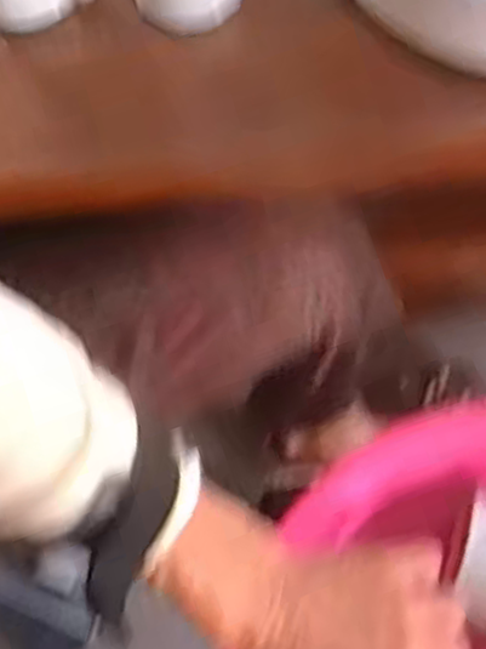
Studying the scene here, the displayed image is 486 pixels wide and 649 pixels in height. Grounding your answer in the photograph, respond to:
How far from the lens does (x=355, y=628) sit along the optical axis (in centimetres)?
41.8

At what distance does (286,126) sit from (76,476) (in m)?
0.192

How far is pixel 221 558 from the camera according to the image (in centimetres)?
40.1

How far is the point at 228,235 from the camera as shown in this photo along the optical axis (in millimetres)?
420

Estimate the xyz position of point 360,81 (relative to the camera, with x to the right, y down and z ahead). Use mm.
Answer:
(58, -121, 419)

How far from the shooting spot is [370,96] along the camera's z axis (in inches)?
16.52

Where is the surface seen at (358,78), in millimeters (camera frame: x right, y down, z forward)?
(57, -123, 419)

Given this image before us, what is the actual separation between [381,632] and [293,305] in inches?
6.08

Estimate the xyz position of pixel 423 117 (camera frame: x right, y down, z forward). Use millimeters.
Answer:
(90, -104, 420)

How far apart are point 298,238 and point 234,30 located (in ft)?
0.357

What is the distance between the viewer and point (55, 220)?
42.1cm

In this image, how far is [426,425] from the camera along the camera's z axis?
49.7 cm

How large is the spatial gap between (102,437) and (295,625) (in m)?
0.136

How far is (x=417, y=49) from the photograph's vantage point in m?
0.407

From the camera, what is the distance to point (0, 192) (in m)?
0.413

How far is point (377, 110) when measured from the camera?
420 mm

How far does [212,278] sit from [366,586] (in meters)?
0.161
